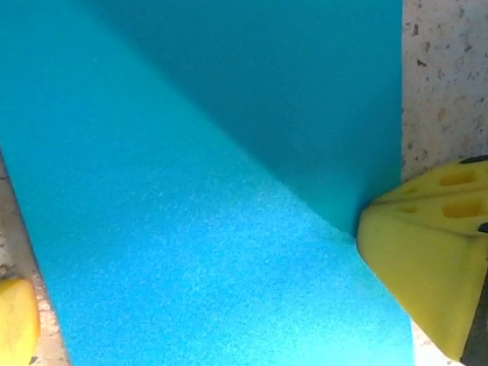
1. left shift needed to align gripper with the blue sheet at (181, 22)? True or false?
True
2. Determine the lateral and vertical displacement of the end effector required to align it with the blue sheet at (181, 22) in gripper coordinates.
1.8 cm left / 5.1 cm up
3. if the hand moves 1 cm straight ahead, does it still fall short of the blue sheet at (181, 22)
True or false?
True
